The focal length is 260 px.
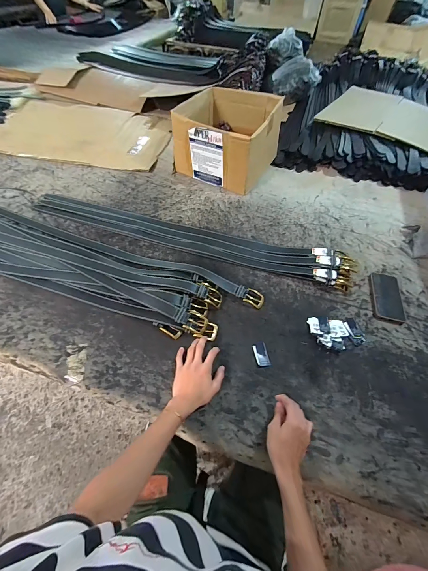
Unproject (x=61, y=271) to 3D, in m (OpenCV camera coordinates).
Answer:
(-0.439, -0.039, 0.738)

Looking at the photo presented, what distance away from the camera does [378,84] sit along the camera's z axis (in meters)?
1.539

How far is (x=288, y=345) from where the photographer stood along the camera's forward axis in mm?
652

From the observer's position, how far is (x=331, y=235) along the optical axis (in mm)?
910

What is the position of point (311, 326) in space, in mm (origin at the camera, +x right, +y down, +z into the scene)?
(259, 109, 682)

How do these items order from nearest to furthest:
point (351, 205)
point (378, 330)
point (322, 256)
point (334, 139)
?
point (378, 330), point (322, 256), point (351, 205), point (334, 139)

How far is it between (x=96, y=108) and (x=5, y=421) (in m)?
1.692

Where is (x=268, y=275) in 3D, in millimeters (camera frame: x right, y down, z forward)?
(167, -32, 789)

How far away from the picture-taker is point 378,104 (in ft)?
4.111

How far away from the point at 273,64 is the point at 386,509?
2106mm

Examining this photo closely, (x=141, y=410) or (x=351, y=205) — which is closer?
(x=141, y=410)

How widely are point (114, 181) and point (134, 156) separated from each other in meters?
0.207

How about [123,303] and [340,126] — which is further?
[340,126]

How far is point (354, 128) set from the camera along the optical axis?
121.7 cm

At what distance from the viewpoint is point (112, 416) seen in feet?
4.004

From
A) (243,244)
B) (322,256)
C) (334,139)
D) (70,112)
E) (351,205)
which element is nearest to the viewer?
(322,256)

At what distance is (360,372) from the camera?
2.029 feet

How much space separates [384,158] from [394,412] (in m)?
1.006

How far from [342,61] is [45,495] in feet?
9.016

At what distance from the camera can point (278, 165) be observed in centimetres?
118.2

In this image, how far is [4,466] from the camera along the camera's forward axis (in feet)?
3.519

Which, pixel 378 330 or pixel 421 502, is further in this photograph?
pixel 378 330

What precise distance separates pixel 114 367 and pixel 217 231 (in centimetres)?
54.6
